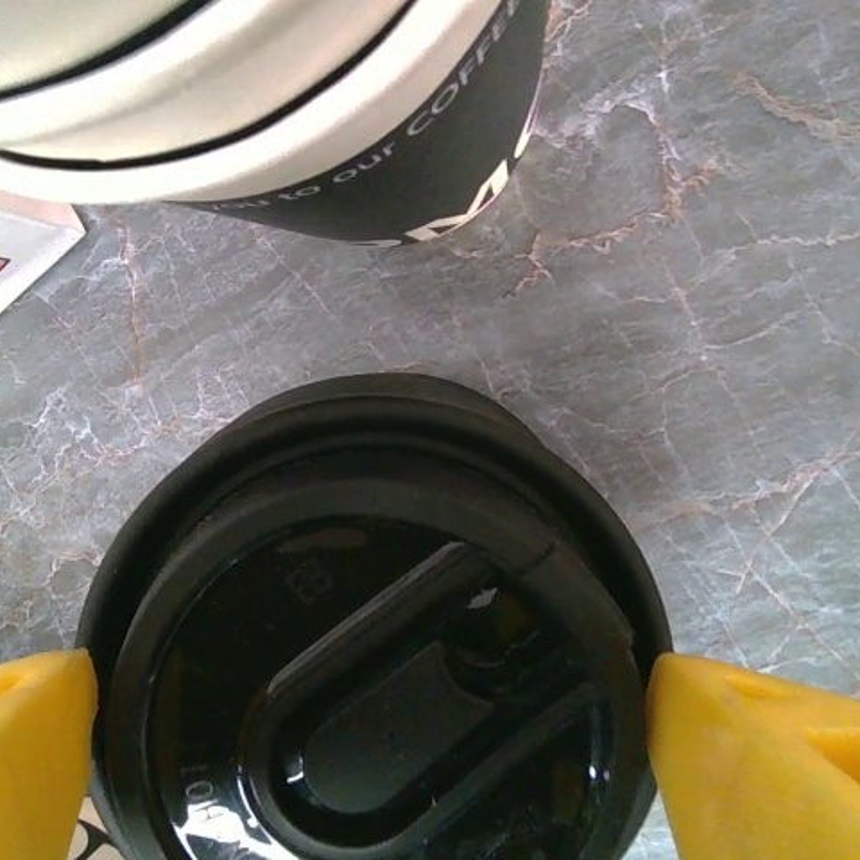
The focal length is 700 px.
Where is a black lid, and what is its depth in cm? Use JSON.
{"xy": [373, 627], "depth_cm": 8.6}
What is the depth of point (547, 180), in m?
0.158
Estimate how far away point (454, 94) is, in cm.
7.7
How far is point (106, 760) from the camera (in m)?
0.093
